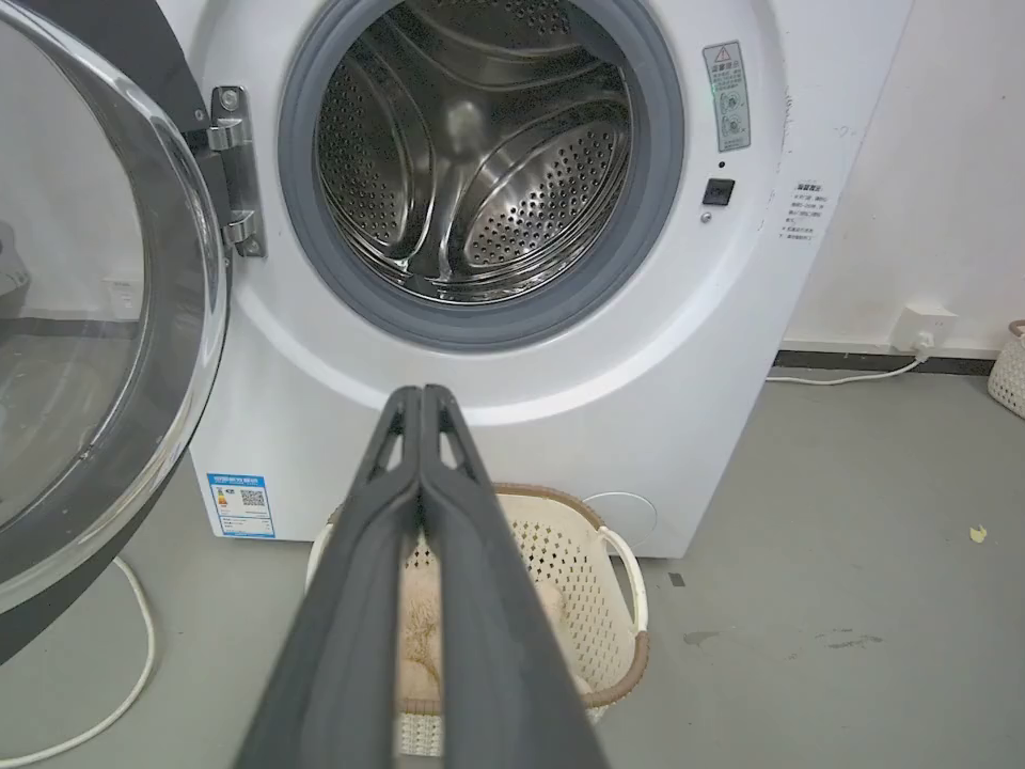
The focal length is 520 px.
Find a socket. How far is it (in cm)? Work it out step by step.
Pixel: (926, 318)
Edges: (913, 352), (932, 304)
Span in pixels = √((932 - 913)² + (352 - 304)²) = 52 px
True span ≈ 10.1 cm
Distance from the camera = focal length · true span / span in pixels = 520 · 10.1 / 52 = 101.0 cm
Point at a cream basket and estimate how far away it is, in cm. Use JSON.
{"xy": [561, 532], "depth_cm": 59.2}
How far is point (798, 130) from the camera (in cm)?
38.9
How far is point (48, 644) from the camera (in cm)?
56.6
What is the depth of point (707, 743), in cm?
50.9
